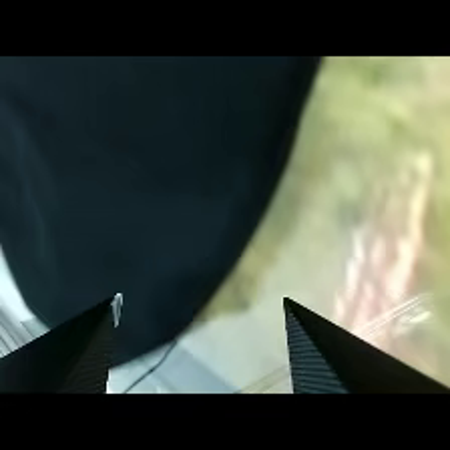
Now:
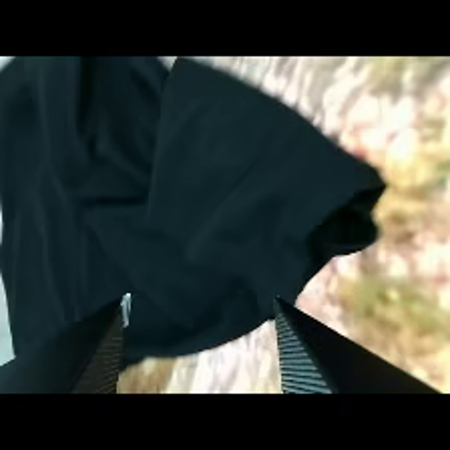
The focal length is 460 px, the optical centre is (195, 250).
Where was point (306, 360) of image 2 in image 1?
on the gripper
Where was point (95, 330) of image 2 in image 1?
on the gripper
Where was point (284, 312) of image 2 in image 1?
on the gripper
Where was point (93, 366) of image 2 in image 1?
on the gripper
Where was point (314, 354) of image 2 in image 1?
on the gripper
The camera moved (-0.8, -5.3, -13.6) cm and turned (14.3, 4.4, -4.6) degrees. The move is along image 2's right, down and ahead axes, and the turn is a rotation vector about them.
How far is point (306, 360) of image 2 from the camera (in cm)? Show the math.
Match in image 1: it moves with the camera, so can't triangulate
Depth by eye ≈ 15.4 cm
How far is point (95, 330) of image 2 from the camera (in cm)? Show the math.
Match in image 1: it moves with the camera, so can't triangulate
Depth by eye ≈ 16.2 cm
